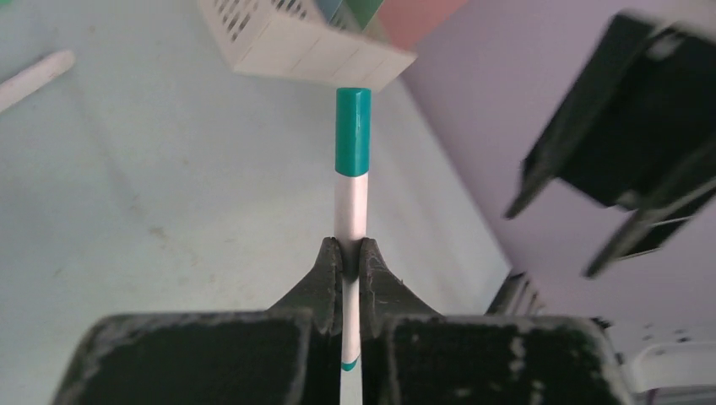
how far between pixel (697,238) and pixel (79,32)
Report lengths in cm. Roughly 87.2 cm.
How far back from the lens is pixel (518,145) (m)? Depth: 0.716 m.
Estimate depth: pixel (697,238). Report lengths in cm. Maybe 59.9 cm.
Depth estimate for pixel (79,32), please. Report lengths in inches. 11.5 in or so.
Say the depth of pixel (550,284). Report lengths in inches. Around 29.2 in.
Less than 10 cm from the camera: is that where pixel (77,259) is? No
